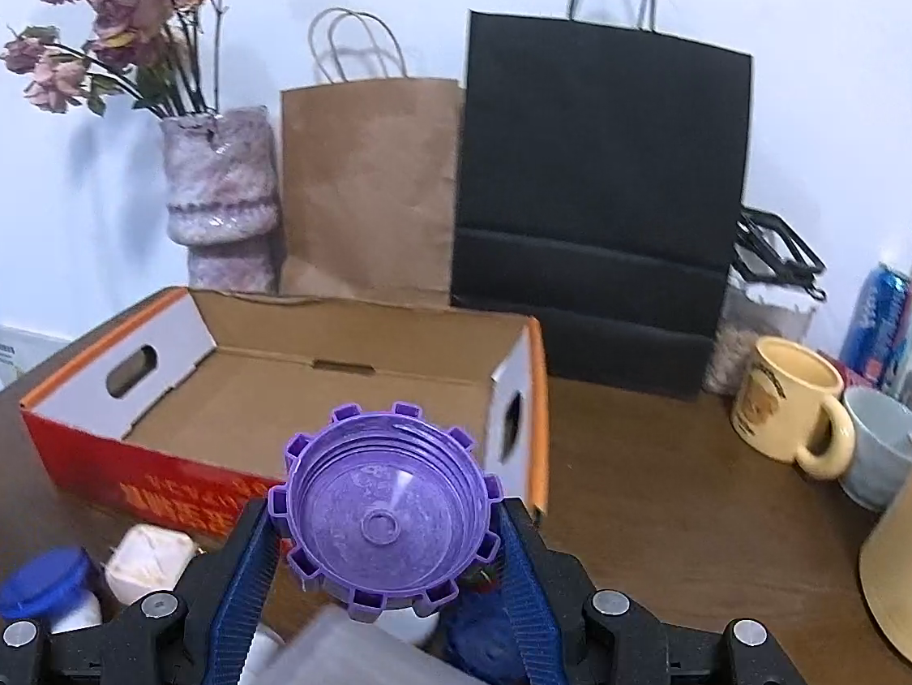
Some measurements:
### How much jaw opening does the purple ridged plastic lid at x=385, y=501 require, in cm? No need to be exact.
5 cm or so.

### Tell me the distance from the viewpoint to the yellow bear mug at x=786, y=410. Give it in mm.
The camera is 305 mm from the yellow bear mug at x=786, y=410.

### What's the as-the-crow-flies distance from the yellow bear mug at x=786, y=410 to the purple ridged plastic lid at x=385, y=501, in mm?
Around 378 mm, point to point.

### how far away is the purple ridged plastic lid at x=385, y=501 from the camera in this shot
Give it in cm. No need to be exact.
Approximately 11 cm.

